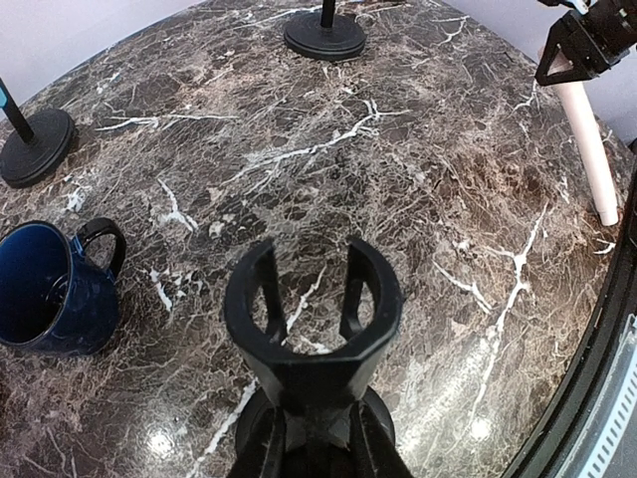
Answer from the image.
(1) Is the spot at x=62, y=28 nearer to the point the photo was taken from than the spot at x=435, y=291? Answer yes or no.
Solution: no
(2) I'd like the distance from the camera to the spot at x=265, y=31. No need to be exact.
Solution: 417 mm
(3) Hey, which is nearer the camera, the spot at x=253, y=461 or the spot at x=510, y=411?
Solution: the spot at x=253, y=461
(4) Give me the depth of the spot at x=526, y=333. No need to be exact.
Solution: 266 mm
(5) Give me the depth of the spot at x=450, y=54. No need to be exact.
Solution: 434 mm
